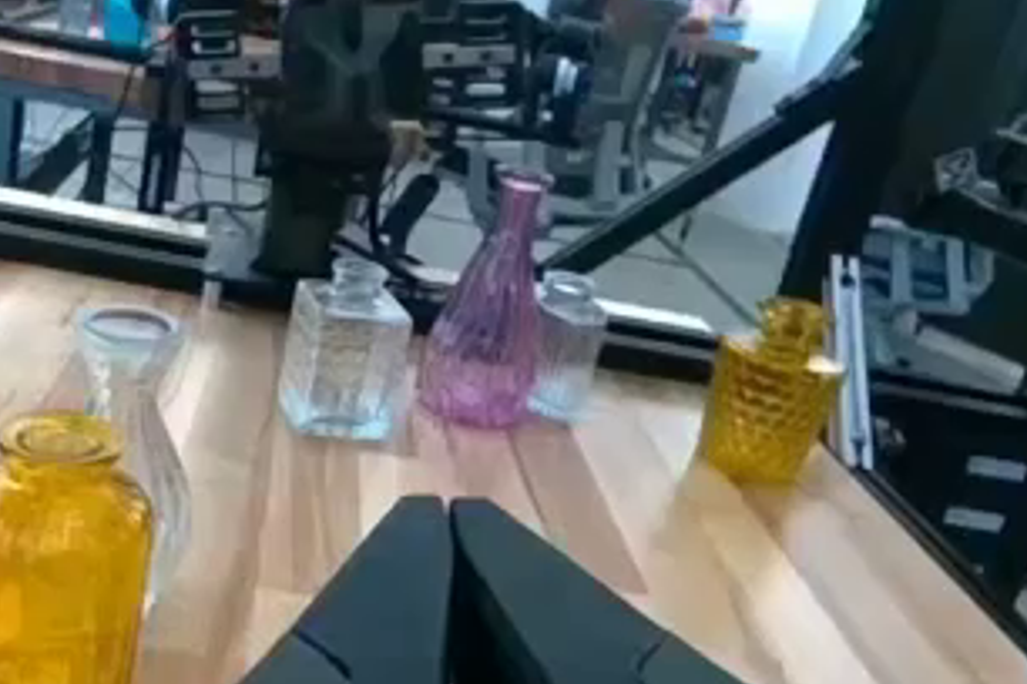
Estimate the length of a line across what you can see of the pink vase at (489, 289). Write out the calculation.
Physical span ≈ 14.4 cm
Edge pixels: (471, 422), (507, 170)
Apparent span = √((507 - 471)² + (422 - 170)²) = 255 px
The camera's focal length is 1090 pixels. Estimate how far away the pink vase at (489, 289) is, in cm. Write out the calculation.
Depth = focal length × physical span / apparent span = 1090 × 14.4 / 255 = 61.6 cm
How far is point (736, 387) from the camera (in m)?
0.65
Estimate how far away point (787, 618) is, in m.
0.49
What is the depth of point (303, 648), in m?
0.07
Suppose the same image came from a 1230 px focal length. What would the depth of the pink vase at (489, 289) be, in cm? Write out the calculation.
Depth = focal length × physical span / apparent span = 1230 × 14.4 / 255 = 69.5 cm
